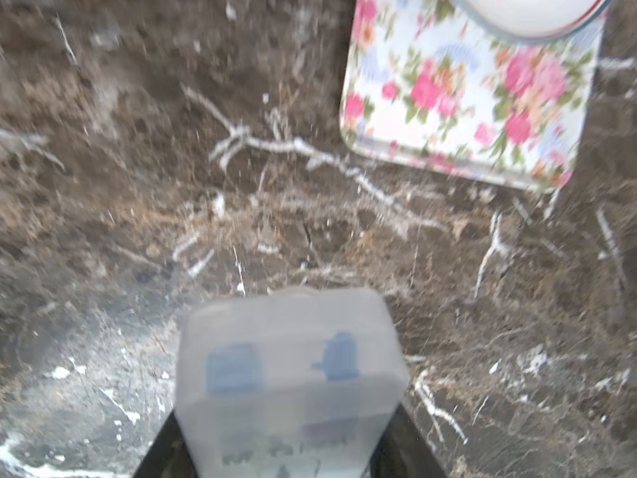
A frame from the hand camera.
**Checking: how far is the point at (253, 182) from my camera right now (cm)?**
around 26.0 cm

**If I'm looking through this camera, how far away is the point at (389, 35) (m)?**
around 0.269 m

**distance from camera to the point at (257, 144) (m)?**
around 0.256 m

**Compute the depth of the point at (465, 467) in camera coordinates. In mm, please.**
around 374 mm

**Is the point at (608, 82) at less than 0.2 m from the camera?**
no

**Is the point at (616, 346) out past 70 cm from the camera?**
no

